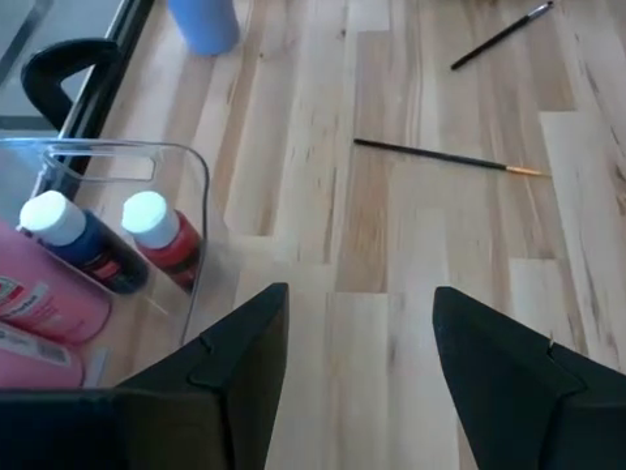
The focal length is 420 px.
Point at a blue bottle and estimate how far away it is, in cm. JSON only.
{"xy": [73, 234], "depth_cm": 25.2}
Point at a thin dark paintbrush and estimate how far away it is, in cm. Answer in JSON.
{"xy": [491, 41], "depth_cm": 41.2}
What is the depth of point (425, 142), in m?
0.367
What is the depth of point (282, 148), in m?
0.377
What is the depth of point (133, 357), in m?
0.301
